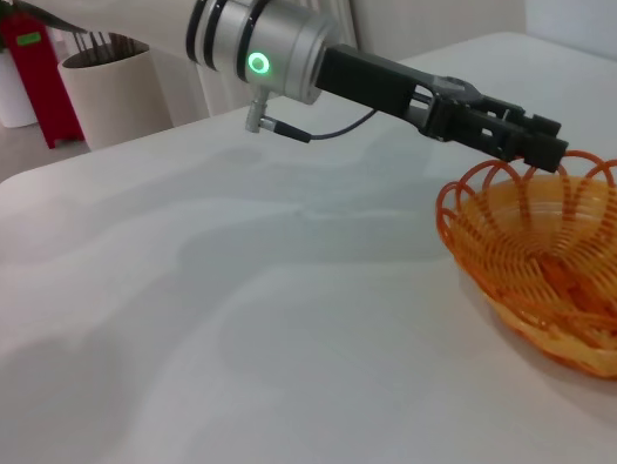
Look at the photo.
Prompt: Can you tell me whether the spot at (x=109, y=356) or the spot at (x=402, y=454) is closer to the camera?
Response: the spot at (x=402, y=454)

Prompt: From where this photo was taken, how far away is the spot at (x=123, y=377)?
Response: 39 cm

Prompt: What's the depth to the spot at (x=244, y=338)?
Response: 39 cm

